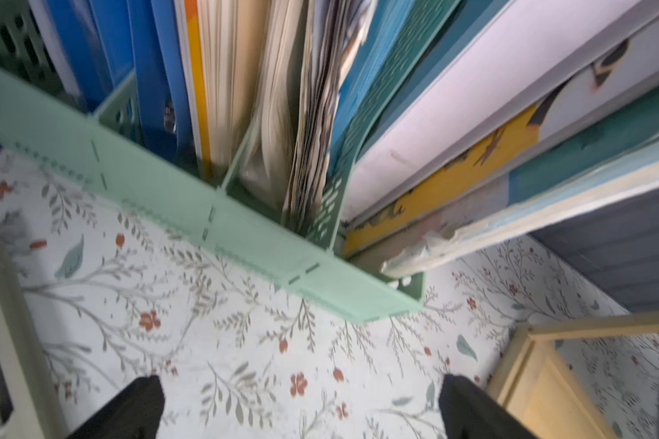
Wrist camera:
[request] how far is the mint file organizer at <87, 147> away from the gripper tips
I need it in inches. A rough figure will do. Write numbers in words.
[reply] Seven inches
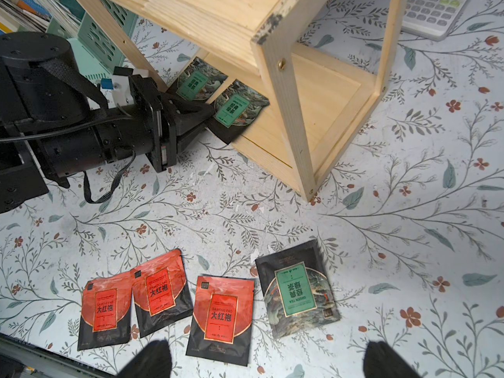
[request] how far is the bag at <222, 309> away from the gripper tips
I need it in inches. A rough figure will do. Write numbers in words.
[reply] Ten inches
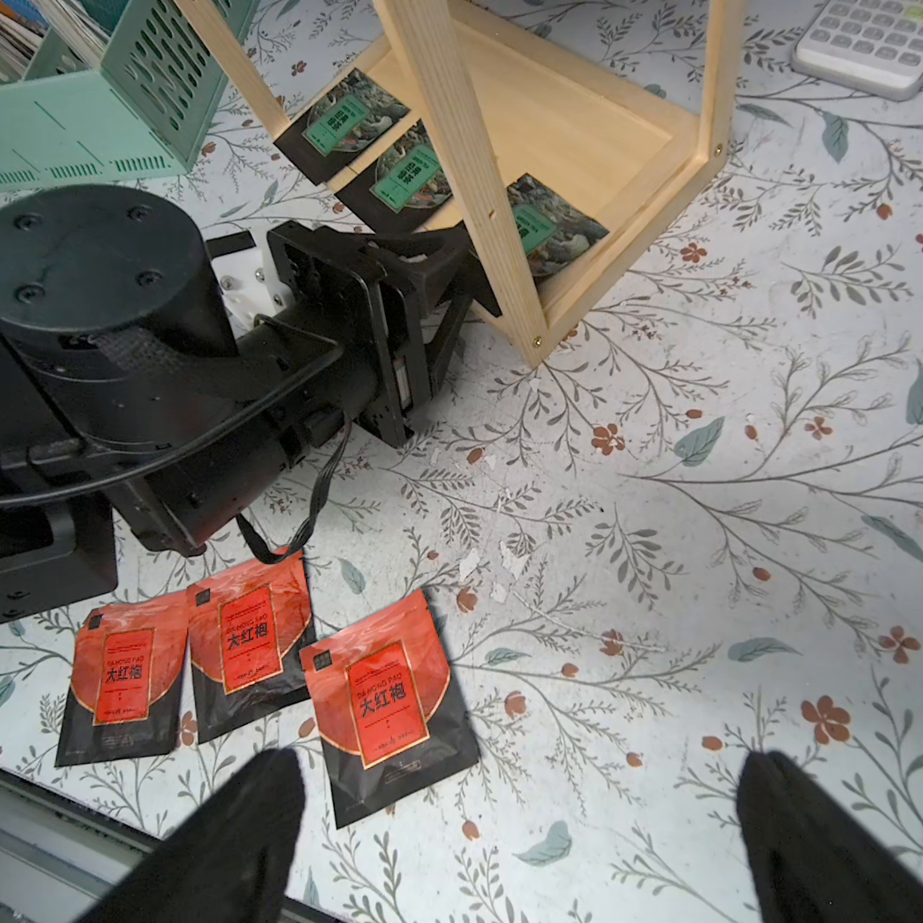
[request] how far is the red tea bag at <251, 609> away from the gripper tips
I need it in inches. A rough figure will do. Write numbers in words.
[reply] Eleven inches
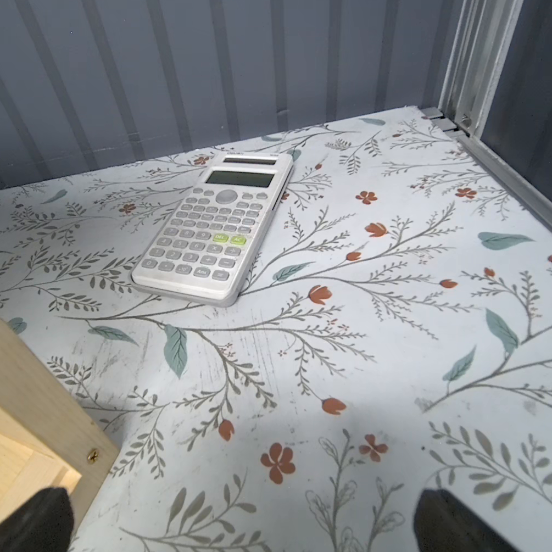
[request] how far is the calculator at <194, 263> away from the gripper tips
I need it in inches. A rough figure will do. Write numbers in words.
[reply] Seven inches
